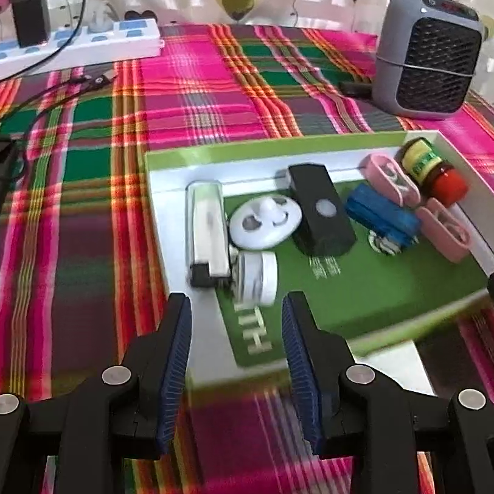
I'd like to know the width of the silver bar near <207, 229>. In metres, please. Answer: approximately 0.02 m
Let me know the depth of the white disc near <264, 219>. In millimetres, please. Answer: approximately 210 mm
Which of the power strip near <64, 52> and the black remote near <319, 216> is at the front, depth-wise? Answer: the black remote
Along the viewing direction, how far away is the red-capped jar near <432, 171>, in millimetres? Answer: approximately 255 mm
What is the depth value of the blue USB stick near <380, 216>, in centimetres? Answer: approximately 23 cm
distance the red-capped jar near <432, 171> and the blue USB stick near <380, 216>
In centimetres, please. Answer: approximately 7 cm
